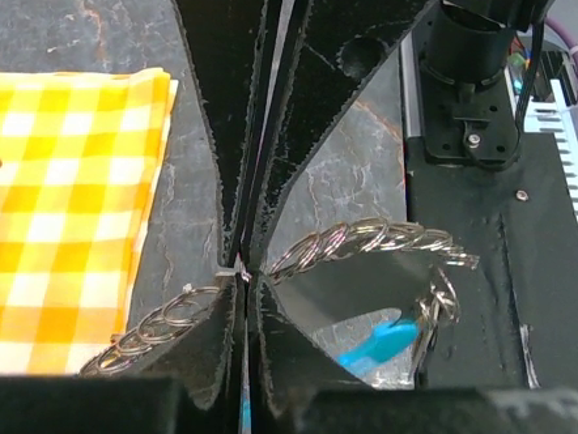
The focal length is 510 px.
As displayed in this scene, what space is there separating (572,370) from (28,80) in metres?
0.47

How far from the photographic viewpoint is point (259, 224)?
132 millimetres

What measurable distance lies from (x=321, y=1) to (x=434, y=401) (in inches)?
2.67

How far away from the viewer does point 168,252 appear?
0.36 meters

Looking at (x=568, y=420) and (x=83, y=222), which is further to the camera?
(x=83, y=222)

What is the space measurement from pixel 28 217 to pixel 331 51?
13.47 inches

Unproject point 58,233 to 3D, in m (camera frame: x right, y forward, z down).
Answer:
(-0.167, 0.360, 0.012)

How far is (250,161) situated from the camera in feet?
0.38

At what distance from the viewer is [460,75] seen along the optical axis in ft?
1.35

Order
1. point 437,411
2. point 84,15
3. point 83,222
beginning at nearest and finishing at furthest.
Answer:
1. point 437,411
2. point 83,222
3. point 84,15

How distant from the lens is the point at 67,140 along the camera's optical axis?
40.5 centimetres

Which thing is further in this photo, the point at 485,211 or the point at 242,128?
the point at 485,211

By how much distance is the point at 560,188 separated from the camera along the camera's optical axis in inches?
15.03

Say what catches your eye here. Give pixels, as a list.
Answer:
- keyring [364,241]
- cyan clip [379,343]

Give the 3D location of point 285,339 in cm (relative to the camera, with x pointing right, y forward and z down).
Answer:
(-0.1, 9.8, 2.3)

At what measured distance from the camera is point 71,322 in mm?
326

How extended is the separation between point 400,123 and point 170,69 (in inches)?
8.08

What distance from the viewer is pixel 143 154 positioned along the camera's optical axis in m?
0.39
